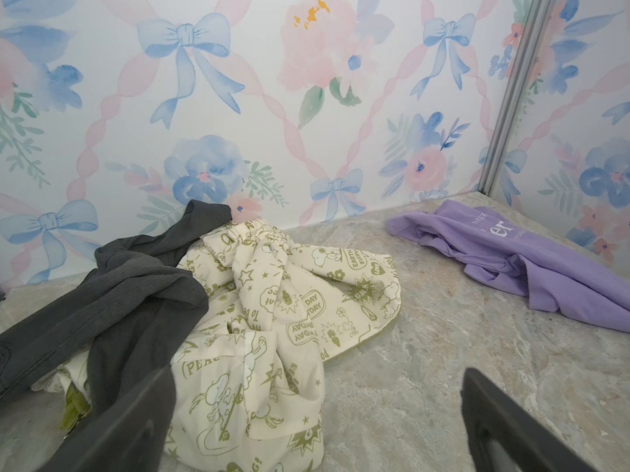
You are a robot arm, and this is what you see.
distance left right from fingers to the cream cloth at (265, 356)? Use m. left 0.051 m
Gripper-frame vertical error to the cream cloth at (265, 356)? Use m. down 0.181 m
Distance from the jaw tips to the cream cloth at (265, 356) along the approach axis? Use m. around 0.158 m
